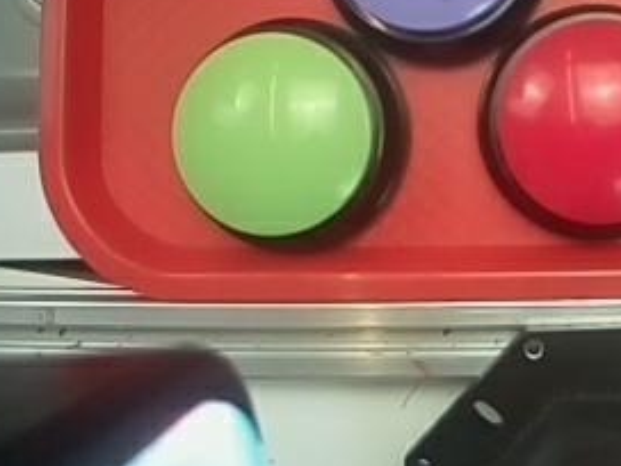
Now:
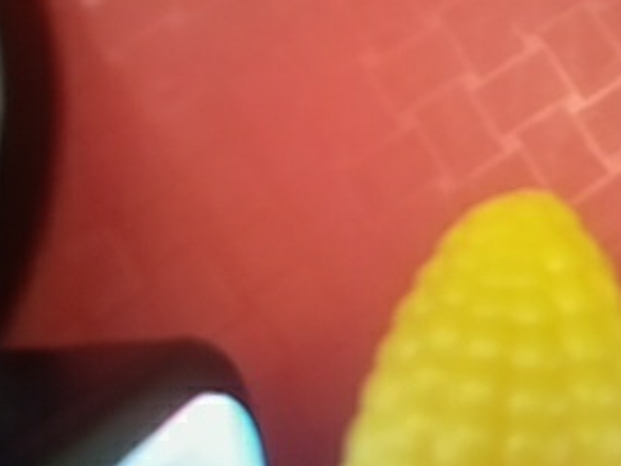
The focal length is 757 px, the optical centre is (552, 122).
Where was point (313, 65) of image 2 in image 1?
out of view
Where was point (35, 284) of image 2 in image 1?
out of view
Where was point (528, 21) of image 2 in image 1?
out of view
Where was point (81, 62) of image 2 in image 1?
out of view
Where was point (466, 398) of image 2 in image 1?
out of view
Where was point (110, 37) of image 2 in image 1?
out of view
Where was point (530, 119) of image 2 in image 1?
out of view
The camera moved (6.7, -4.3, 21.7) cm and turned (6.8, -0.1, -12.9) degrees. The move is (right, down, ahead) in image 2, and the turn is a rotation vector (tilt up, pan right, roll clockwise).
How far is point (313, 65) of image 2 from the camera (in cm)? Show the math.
Same point in image 1: out of view, so can't triangulate
Depth ≈ 8.5 cm
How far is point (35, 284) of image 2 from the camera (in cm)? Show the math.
Same point in image 1: out of view, so can't triangulate
Depth ≈ 7.9 cm
